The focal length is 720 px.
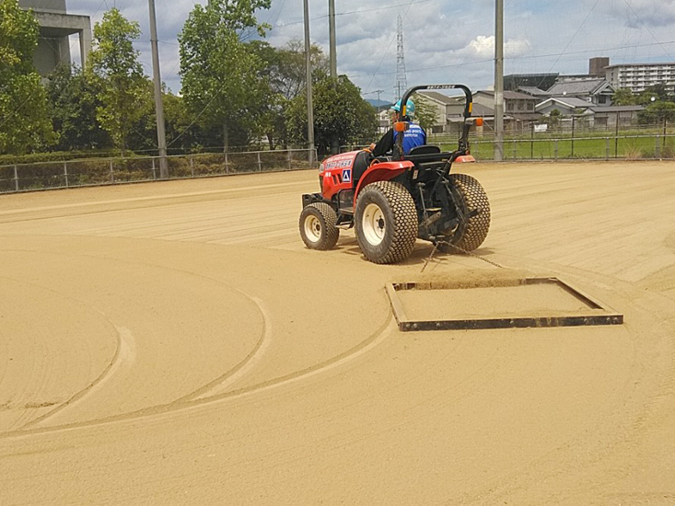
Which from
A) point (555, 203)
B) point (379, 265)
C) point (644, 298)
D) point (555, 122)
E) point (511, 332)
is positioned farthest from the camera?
point (555, 122)

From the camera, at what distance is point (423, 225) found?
10.2 metres

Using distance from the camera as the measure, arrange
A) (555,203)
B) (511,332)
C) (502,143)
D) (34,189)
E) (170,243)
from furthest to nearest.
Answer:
1. (502,143)
2. (34,189)
3. (555,203)
4. (170,243)
5. (511,332)

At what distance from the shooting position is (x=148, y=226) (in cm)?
1612

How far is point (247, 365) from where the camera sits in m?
6.02

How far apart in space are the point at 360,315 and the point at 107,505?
13.3 feet

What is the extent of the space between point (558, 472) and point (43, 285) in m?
7.37

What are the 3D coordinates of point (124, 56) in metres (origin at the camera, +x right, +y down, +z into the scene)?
(-10.28, -9.50, 35.09)

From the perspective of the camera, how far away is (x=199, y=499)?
3.83 m

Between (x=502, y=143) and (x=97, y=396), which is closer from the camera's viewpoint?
(x=97, y=396)

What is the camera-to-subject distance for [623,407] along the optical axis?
490cm

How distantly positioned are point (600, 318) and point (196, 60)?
36475 mm

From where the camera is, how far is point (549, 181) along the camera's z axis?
23.5m

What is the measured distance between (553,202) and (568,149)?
28757mm

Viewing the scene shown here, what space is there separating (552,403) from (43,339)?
15.4ft

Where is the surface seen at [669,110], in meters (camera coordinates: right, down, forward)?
(21.87, -9.36, 47.56)

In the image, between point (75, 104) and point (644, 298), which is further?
point (75, 104)

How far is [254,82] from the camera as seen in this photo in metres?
41.8

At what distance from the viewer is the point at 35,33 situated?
3035 centimetres

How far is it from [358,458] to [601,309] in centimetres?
381

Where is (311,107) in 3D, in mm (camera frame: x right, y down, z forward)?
(-1428, -8085, 40165)

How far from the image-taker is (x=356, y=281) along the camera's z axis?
358 inches

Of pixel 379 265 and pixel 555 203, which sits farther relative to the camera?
pixel 555 203
